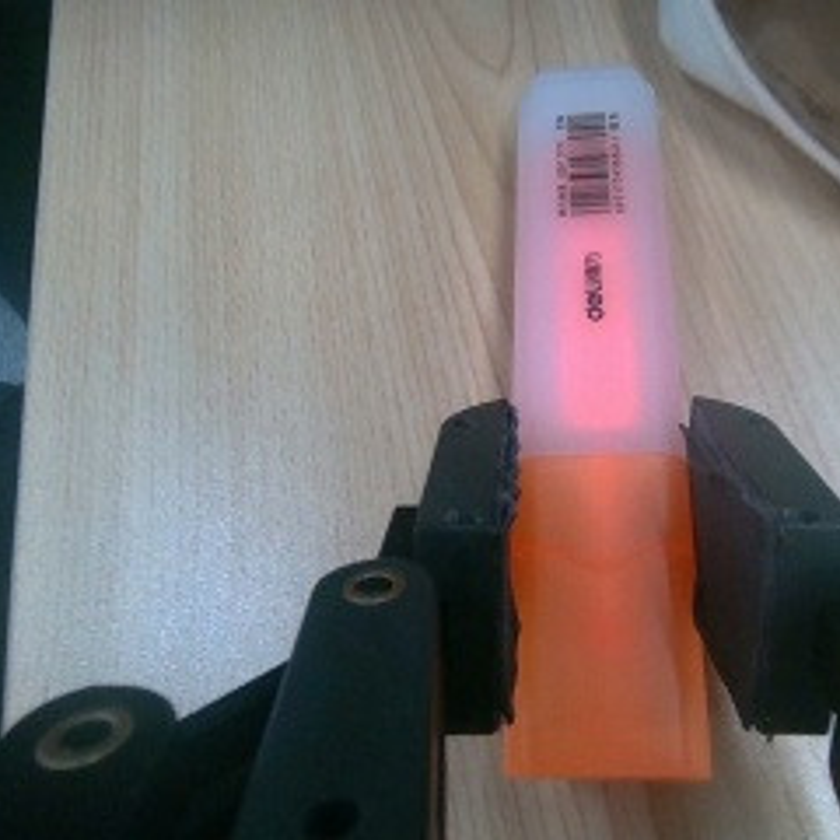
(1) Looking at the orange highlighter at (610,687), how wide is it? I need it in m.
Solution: 0.019 metres
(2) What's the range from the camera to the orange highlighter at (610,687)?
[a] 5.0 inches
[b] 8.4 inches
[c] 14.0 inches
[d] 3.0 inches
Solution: d
